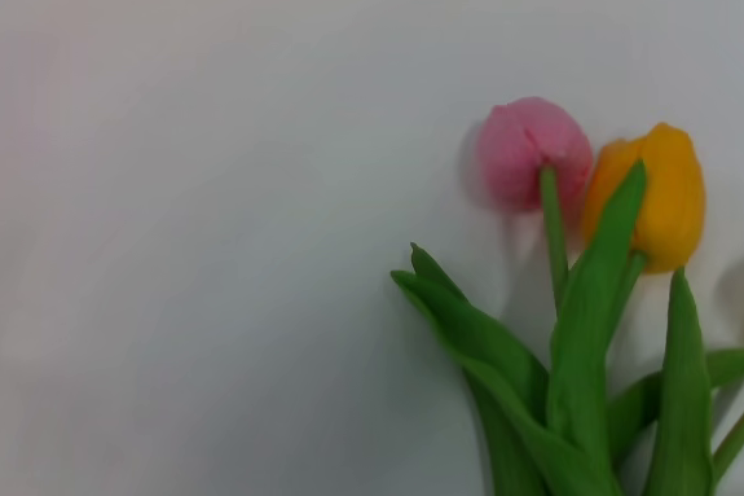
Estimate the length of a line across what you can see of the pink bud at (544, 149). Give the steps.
Physical size ≈ 3.3 cm
Endpoints: (479, 160), (589, 143)
Size in the image = sqrt((589 - 479)^2 + (160 - 143)^2) = 111 px
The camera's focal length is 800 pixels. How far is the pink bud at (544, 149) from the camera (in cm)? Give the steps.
Depth = focal length * physical size / size in the image = 800 * 3.3 / 111 = 23.8 cm
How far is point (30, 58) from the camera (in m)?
0.280
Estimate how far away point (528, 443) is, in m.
0.199
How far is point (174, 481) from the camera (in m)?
0.232
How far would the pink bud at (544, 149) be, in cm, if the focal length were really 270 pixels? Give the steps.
Depth = focal length * physical size / size in the image = 270 * 3.3 / 111 = 8.0 cm
